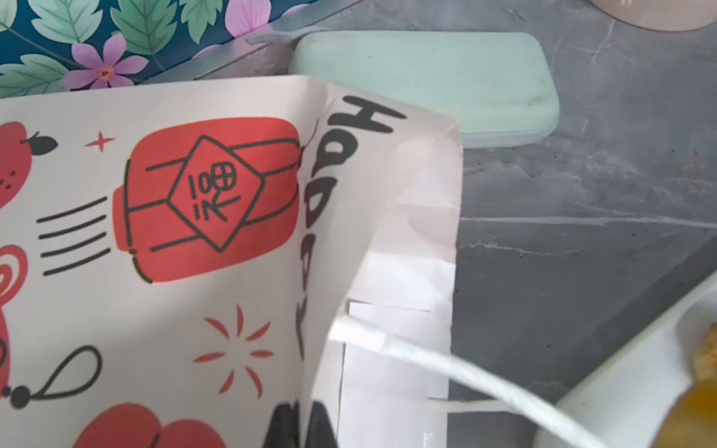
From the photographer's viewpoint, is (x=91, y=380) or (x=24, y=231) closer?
(x=91, y=380)

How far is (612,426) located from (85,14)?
0.385 metres

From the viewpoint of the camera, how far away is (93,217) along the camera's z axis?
0.142 m

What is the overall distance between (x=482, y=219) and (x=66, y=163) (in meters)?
0.237

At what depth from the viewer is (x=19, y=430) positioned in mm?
121

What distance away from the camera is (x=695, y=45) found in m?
0.372

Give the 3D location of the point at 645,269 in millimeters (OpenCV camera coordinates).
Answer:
(166, 23, 299)

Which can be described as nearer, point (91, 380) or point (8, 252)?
point (91, 380)

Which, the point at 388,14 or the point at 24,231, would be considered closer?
the point at 24,231

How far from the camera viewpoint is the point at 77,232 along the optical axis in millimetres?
141

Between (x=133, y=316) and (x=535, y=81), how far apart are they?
0.265 meters

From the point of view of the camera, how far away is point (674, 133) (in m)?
0.338

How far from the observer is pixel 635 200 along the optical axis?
317 mm

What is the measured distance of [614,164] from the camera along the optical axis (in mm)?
327

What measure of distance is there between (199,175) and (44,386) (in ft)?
0.226

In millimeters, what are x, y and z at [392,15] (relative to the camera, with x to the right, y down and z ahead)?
(26, -160, 368)

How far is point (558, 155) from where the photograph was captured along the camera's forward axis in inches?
12.87

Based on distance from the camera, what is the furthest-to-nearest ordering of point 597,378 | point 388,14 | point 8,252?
point 388,14 > point 597,378 > point 8,252

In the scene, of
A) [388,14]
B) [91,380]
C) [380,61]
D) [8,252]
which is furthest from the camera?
[388,14]

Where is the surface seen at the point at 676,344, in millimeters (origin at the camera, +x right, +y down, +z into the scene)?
(168, 58, 279)

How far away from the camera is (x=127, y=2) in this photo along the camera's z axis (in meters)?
0.295

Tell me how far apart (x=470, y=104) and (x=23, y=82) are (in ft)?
0.999

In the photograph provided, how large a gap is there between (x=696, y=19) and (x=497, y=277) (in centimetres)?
25.5
